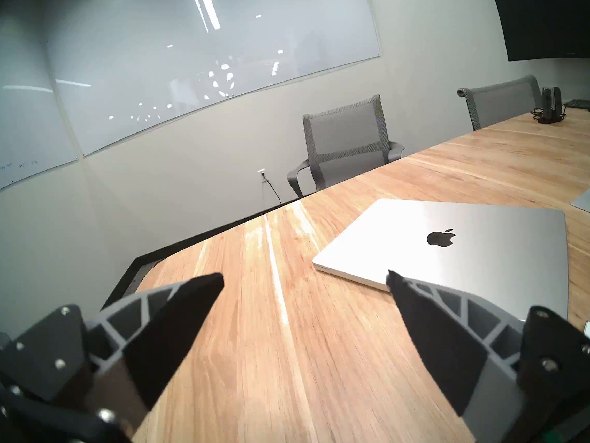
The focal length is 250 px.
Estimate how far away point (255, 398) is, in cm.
22.7
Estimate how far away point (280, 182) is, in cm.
253.2
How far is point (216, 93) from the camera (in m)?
2.158
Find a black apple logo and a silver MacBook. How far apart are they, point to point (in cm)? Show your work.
Black apple logo: at (436, 238), depth ≈ 34.3 cm
Silver MacBook: at (503, 254), depth ≈ 27.3 cm
Difference in the image plane ≈ 5.3 cm
Depth difference = 34.3 − 27.3 = 7.0 cm
Distance = √(difference in the image plane² + depth difference²) = √(5.3² + 7.0²) = 8.8 cm
